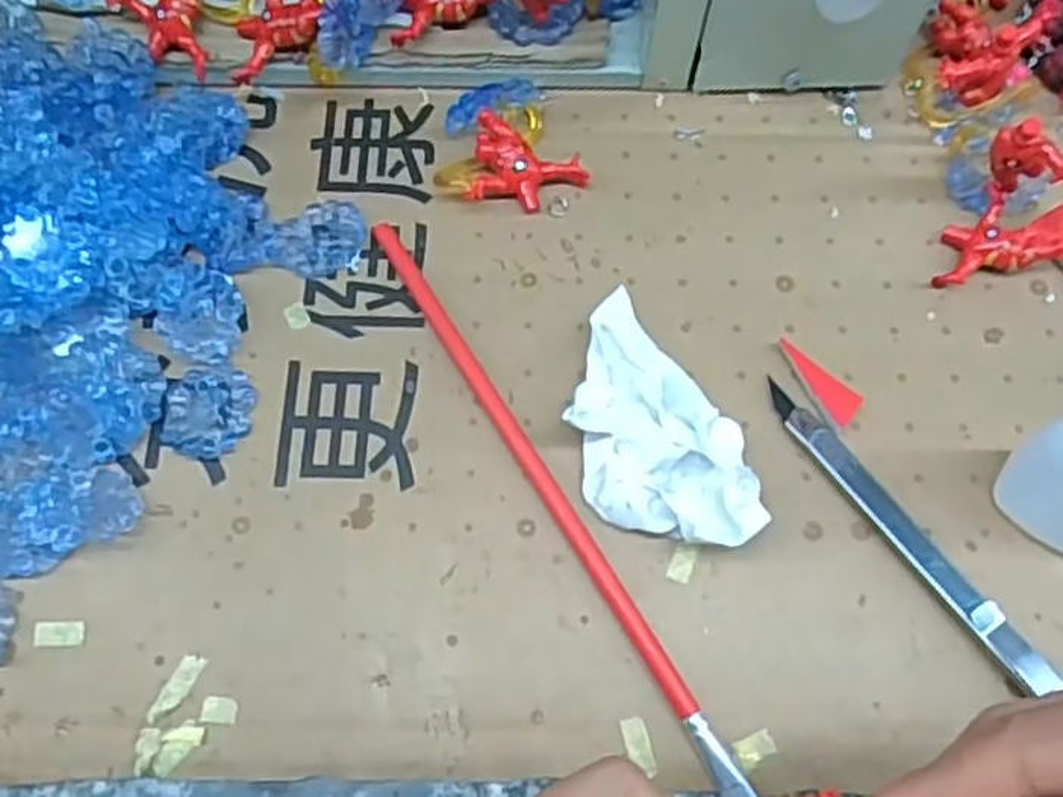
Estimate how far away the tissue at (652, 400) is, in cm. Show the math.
Endpoints: (591, 313), (767, 525)
True span ~ 9.5 cm
Span in pixels = sqrt((767 - 591)**2 + (525 - 313)**2) = 276 px
Focal length ~ 950 px
Depth = focal length * true span / span in pixels = 950 * 9.5 / 276 = 32.7 cm
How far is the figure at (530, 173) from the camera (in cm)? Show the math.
Endpoints: (474, 153), (590, 180)
True span ~ 4.8 cm
Span in pixels = sqrt((590 - 474)**2 + (180 - 153)**2) = 119 px
Depth = focal length * true span / span in pixels = 950 * 4.8 / 119 = 38.3 cm
